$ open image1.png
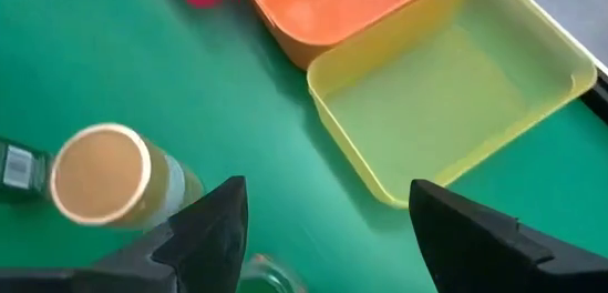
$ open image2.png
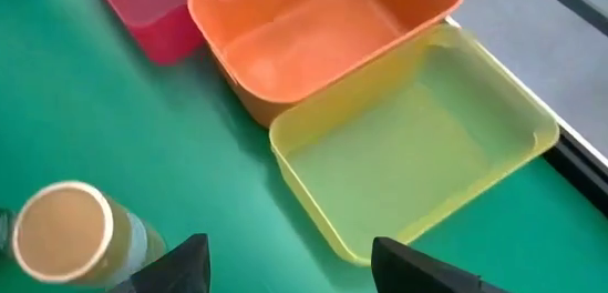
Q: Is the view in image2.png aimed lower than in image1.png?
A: no
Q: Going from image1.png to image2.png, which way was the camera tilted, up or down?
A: up
